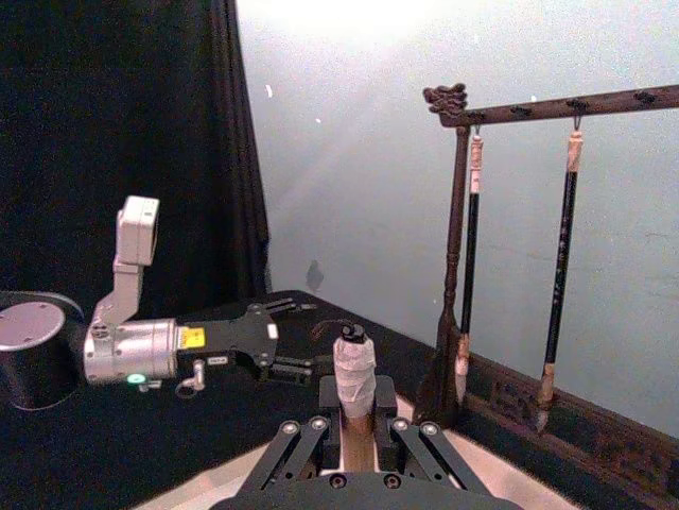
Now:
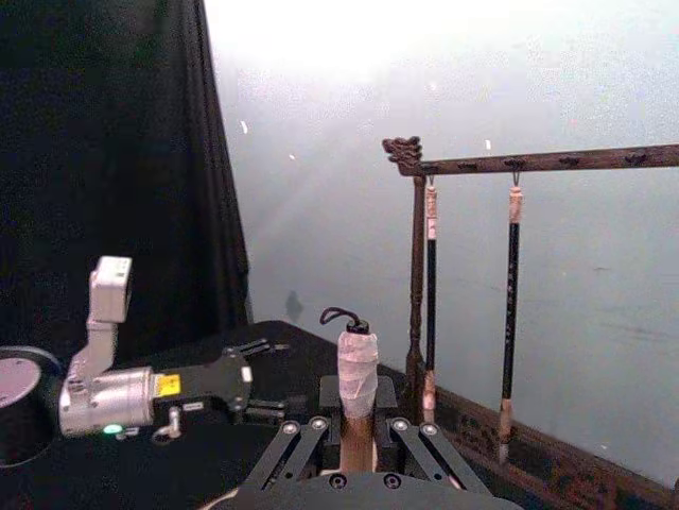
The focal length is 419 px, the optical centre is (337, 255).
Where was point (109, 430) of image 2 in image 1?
[133, 380]
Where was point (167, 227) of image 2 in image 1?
[189, 192]
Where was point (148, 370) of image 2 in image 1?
[172, 321]
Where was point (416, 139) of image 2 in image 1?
[461, 86]
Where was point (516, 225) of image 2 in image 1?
[573, 174]
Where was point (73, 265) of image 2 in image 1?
[96, 225]
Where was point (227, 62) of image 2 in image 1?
[254, 21]
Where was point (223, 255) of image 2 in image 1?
[244, 222]
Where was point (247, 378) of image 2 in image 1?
[273, 335]
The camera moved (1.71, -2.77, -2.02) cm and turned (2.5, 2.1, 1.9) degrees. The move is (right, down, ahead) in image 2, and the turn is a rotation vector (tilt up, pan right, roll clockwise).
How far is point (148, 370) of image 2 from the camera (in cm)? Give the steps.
In image 1: (172, 321)
Lens distortion: small
With the camera's turn undone = (172, 321) rotated by (-2.5, -2.1, -1.9) degrees = (155, 347)
Parallax in y = 347 - 370 = -23 px
Pixels from centre = 347 - 255 = 92 px
Depth = (focal length * move down - pixels from centre * move ahead) / parallax = (419 * (-2.77) - 92 * (-2.02)) / (-23) = (-1160.63 - (-185.84)) / (-23) = -974.79 / (-23) = 42.4 cm
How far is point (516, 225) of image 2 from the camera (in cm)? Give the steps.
In image 1: (573, 174)
Lens distortion: small
With the camera's turn undone = (573, 174) rotated by (-2.5, -2.1, -1.9) degrees = (549, 187)
Parallax in y = 187 - 225 = -38 px
Pixels from centre = 187 - 255 = -68 px
Depth = (focal length * move down - pixels from centre * move ahead) / parallax = (419 * (-2.77) - (-68) * (-2.02)) / (-38) = (-1160.63 - 137.36) / (-38) = -1297.99 / (-38) = 34.2 cm
